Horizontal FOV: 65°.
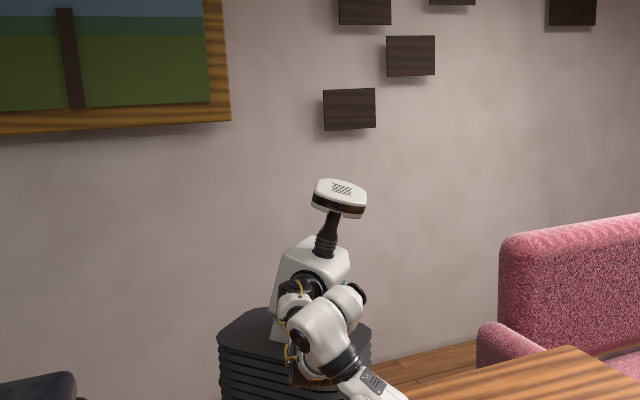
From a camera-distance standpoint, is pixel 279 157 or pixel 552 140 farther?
pixel 552 140

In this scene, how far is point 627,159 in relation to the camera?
10.934 ft

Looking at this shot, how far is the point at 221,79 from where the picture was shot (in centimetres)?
222.1

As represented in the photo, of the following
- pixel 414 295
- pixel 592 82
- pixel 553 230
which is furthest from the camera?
pixel 592 82

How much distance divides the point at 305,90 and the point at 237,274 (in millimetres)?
973

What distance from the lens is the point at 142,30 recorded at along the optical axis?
2065 mm

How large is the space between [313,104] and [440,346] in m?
1.647

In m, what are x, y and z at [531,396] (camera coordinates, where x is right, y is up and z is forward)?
(0.528, -0.491, 1.263)

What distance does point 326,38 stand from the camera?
247.9 cm

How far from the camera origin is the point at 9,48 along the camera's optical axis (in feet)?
6.269

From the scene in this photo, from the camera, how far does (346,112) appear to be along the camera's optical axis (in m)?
2.507

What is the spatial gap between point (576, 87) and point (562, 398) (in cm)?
237.8

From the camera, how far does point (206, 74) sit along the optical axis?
2177mm

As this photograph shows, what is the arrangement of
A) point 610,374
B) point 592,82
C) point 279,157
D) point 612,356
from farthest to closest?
point 592,82 → point 279,157 → point 612,356 → point 610,374

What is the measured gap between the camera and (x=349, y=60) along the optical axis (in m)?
2.540

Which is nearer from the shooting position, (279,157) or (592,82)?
(279,157)

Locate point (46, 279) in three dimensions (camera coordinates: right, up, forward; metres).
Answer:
(-1.201, -0.349, 2.222)

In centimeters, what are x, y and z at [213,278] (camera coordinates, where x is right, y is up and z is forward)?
(-52.3, -38.6, 248.6)

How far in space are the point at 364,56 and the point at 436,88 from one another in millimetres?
459

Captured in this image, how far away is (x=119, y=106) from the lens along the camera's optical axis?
209.6 cm

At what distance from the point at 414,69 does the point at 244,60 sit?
34.28 inches

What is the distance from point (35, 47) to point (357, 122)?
56.10 inches

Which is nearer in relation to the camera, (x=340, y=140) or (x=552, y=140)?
(x=340, y=140)
